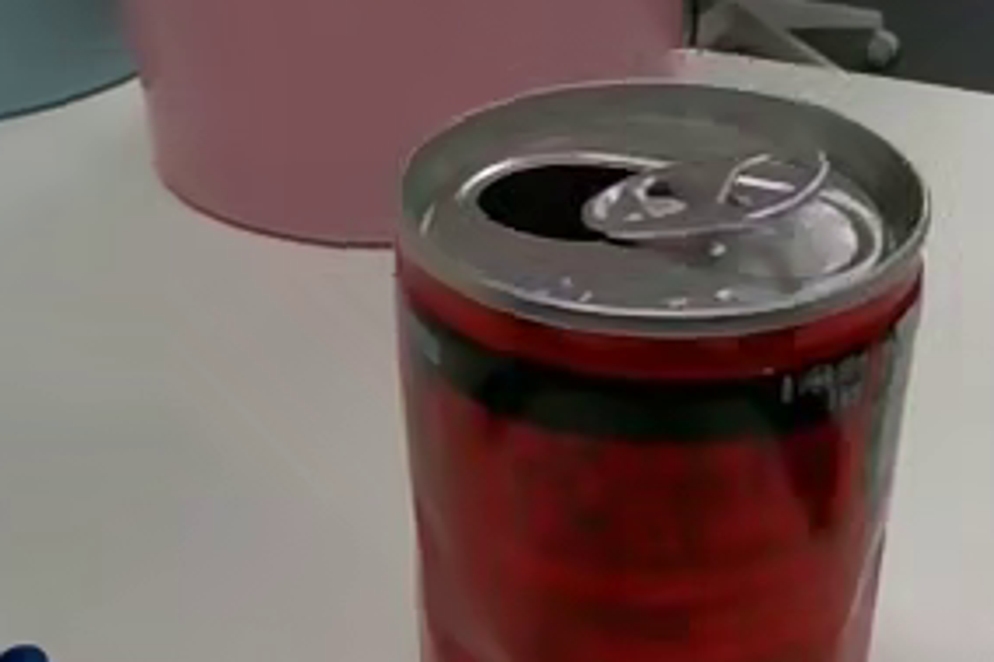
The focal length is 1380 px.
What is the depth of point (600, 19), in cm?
32.9
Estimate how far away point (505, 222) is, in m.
0.135
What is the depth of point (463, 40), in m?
0.314
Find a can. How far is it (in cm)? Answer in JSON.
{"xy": [659, 558], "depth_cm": 12.5}
